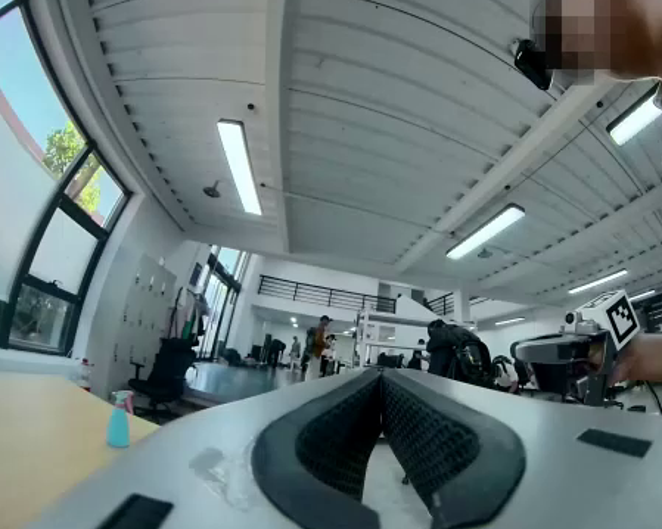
**Distance of the spot at (367, 183) from the lens, in cm? A rough figure will do. Digits only.**
229

**Tell me which of the spot at (336, 193) and the spot at (316, 257) is more distant from the lens.**
spot at (316, 257)

**Which would the camera see as farther away: the spot at (344, 71) or the spot at (311, 117)?**
spot at (311, 117)

**Tell me the distance between the spot at (367, 183) and the spot at (344, 71). (Unit: cm) A rough figure will do. Digits only.**
117

**What is the direct line distance between the spot at (336, 193) and the spot at (391, 181), in cm? A rough figure will do. Digits only.**
67

**Distance of the spot at (459, 112) from the lens, in cm? A rough figure will do. Digits only.**
131

**Depth reading at the spot at (391, 181), in cm? A rough figure will do. Digits only.**
218

